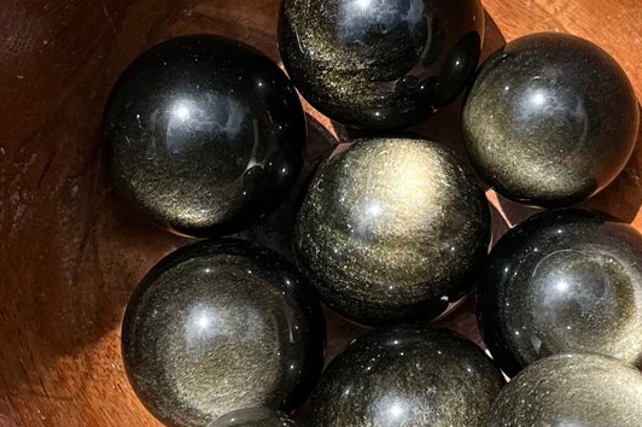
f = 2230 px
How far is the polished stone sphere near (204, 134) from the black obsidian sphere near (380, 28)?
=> about 28 mm
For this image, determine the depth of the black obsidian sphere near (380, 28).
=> about 307 mm
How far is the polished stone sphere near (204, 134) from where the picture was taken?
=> about 308 mm
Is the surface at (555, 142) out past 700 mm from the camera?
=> no
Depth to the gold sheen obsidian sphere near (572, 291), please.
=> about 304 mm
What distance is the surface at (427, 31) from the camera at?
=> about 310 mm
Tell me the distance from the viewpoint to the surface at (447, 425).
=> about 306 mm
